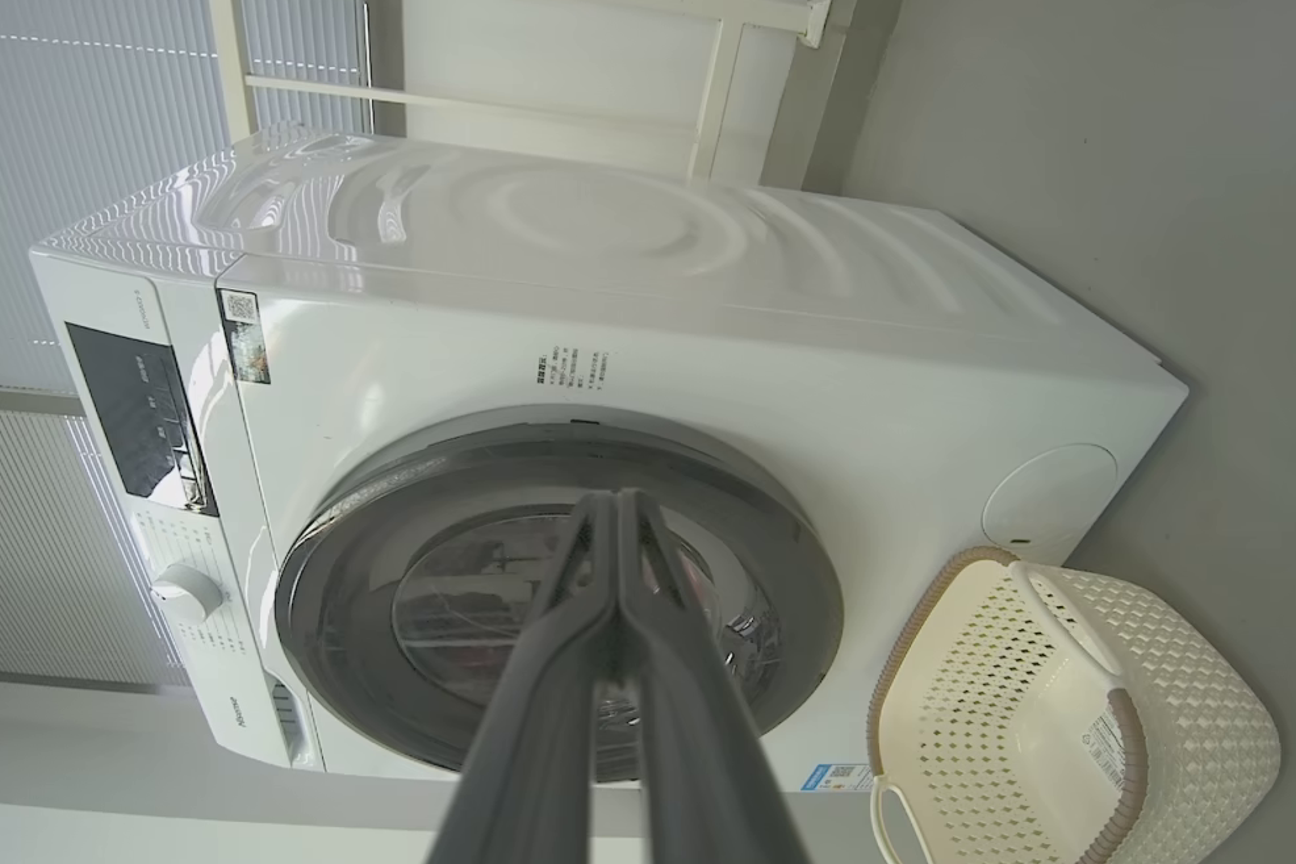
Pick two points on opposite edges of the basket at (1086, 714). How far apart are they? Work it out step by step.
True size ≈ 28.3 cm
Edge pixels: (870, 714), (1267, 714)
Size in pixels = 1267 − 870 = 397 px
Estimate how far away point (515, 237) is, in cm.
49.0
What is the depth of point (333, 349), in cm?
40.7
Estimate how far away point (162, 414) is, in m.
0.454
